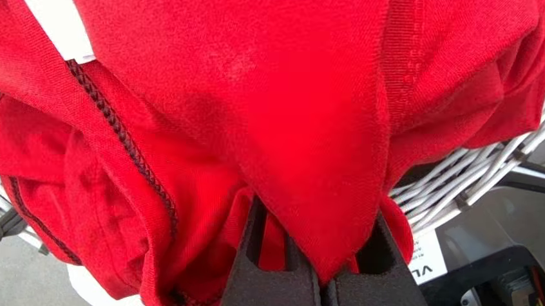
[request] What's the camera's distance to the spot at pixel [15, 283], in m?
[reply] 0.697
[request] What's the camera's distance to the spot at pixel [489, 181], in m?
[reply] 0.253
[request] What's the camera's distance to the spot at pixel [13, 155], in m?
[reply] 0.184
[request] What's the camera's distance to the spot at pixel [59, 227], in m?
[reply] 0.198
[request] What's the camera's distance to the spot at pixel [471, 218], in m?
[reply] 0.401
